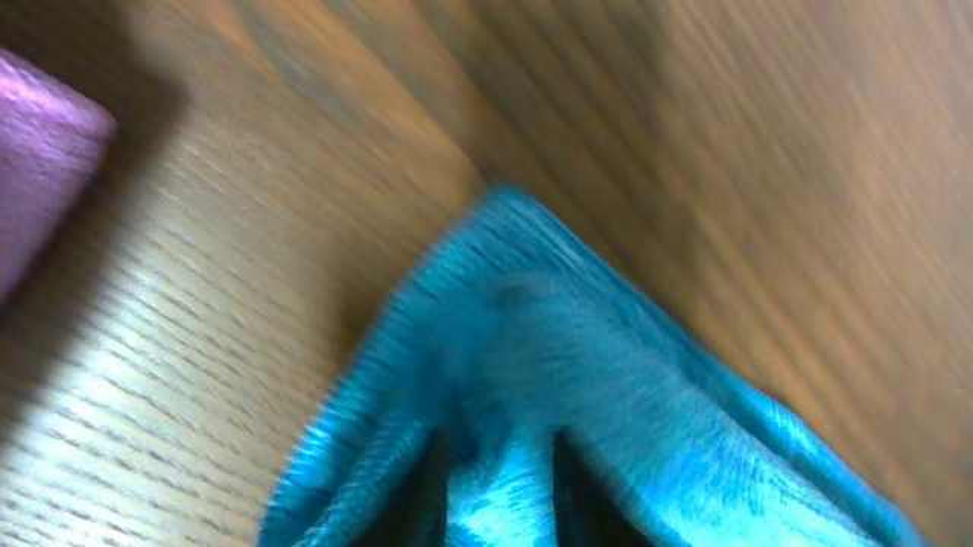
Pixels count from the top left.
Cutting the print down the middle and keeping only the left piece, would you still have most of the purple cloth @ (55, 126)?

yes

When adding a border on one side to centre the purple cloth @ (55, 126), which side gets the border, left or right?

left

